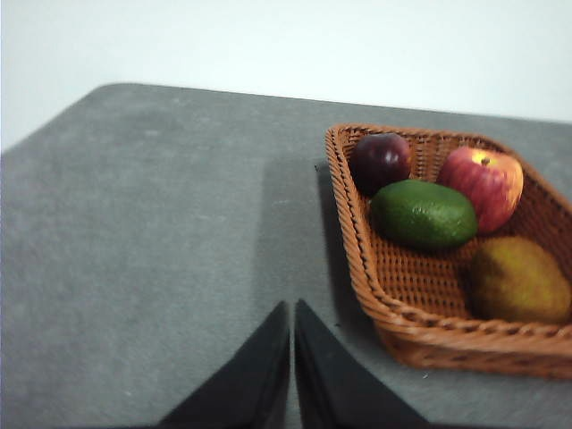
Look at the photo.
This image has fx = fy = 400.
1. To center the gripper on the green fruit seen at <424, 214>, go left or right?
Right!
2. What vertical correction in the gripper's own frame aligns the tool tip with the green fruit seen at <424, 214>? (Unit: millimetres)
Move the gripper 40 mm down.
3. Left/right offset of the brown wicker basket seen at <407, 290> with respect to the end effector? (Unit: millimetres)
It's 84 mm right.
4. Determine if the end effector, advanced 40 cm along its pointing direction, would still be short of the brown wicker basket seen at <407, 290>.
no
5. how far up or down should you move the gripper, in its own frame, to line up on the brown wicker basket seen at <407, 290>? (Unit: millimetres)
Move 86 mm down.
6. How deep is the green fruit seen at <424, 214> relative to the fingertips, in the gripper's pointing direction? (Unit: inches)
7.6 in along the approach axis.
